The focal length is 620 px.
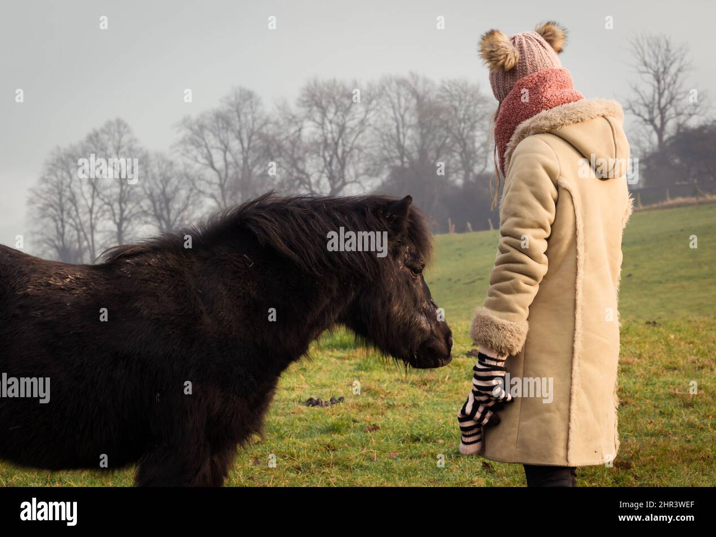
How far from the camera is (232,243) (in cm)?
394

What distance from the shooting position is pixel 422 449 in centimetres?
626

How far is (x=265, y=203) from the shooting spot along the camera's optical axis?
13.5ft

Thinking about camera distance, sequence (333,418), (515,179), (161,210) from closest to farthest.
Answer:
(515,179)
(333,418)
(161,210)

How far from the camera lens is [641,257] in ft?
100

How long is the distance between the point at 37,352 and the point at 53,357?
94 millimetres

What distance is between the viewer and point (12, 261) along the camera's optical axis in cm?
392

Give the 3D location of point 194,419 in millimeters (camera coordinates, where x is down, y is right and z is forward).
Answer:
(855, -923, 3505)

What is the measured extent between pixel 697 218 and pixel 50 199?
47538 millimetres

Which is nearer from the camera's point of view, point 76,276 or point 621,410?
point 76,276

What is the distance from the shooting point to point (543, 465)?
308 centimetres

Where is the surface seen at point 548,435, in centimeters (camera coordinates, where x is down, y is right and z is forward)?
(81, 93, 301)

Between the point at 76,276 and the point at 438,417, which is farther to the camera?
the point at 438,417

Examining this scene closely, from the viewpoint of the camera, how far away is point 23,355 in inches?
143

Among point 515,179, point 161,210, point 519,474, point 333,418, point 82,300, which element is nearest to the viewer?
point 515,179

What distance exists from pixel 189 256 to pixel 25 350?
3.55 feet

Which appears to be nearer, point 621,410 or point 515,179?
point 515,179

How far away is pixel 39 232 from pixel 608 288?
2029 inches

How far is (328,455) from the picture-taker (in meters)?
6.10

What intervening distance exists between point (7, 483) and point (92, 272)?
117 inches

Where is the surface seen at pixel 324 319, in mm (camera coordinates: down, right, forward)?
(324, -215, 3959)

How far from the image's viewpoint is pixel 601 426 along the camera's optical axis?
312 centimetres

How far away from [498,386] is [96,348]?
2.31 m
